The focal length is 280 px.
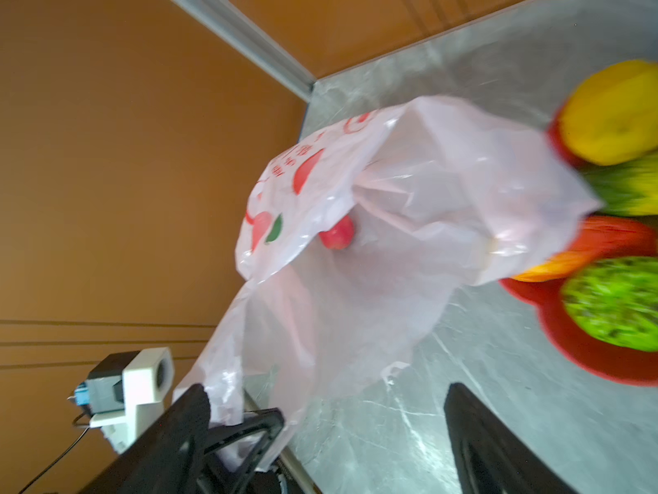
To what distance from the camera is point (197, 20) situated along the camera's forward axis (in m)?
0.552

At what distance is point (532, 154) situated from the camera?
0.586 feet

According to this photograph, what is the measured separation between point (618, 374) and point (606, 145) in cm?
16.4

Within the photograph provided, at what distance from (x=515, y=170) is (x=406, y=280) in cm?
24.0

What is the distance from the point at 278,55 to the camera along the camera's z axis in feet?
2.119

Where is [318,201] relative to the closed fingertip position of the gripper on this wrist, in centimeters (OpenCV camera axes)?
(-1.0, -8.7, 15.6)

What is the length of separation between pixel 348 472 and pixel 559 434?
0.279m

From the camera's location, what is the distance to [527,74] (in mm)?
337

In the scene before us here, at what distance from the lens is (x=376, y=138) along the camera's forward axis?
0.816ft

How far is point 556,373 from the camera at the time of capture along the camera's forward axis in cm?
26.9

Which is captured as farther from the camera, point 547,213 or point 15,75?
point 15,75

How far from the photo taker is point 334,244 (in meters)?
0.470

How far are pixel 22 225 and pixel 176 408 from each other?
0.593 m

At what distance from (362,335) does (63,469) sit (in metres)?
0.625

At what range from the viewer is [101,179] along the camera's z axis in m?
0.503

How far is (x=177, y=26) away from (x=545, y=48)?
0.622 meters

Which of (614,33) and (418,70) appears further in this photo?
(418,70)

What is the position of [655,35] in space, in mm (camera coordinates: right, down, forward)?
(319, -193, 263)

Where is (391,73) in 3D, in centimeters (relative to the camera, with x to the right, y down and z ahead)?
(11.5, -30.0, 50.3)

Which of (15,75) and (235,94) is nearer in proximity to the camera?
(15,75)

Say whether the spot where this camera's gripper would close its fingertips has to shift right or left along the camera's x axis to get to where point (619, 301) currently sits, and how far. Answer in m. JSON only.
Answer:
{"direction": "right", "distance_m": 0.212}

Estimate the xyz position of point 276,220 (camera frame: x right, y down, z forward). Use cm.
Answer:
(-5.5, -2.7, 29.0)

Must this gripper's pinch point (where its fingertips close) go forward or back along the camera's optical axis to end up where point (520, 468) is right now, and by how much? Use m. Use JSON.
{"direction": "back", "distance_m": 0.032}

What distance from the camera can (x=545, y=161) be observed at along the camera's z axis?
0.574 ft

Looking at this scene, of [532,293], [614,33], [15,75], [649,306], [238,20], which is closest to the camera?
[649,306]

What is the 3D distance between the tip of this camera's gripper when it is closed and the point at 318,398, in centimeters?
42.7

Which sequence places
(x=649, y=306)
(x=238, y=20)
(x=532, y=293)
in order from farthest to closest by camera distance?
(x=238, y=20) → (x=532, y=293) → (x=649, y=306)
